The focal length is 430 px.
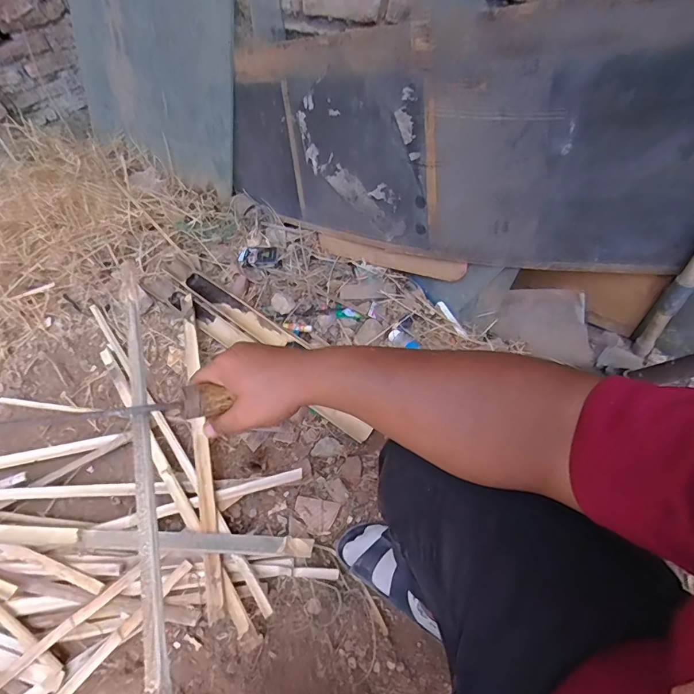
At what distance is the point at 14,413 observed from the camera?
1.01 m

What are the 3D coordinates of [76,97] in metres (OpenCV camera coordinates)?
(-1.039, -0.957, 1.646)

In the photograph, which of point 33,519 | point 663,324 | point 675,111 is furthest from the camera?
point 663,324

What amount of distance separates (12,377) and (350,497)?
89.7 cm

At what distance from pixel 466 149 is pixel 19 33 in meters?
1.66

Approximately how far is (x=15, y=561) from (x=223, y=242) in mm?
891

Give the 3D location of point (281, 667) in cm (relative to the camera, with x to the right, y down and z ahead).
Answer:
(-10.4, 51.1, 68.4)

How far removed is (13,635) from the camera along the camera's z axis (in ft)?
2.30

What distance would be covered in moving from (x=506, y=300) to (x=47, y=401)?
43.88 inches

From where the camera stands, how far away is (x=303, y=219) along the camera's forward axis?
1.25 m

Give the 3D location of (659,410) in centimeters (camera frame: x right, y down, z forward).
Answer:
(20.1, 4.1, 27.6)

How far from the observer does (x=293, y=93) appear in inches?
40.96

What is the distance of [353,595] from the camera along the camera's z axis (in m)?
0.72

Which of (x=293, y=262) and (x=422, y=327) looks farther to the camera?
(x=293, y=262)

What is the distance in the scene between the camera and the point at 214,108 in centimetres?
127.9

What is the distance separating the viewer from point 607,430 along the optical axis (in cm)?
28.9

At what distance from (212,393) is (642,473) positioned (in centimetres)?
33.8

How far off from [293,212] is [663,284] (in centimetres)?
92.8

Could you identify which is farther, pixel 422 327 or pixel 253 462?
pixel 422 327

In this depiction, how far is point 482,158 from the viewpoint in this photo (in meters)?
0.83

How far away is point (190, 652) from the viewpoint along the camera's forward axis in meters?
0.71

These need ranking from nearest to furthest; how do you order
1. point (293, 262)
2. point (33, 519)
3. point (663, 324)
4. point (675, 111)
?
point (675, 111), point (33, 519), point (663, 324), point (293, 262)

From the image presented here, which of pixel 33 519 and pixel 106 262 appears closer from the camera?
pixel 33 519
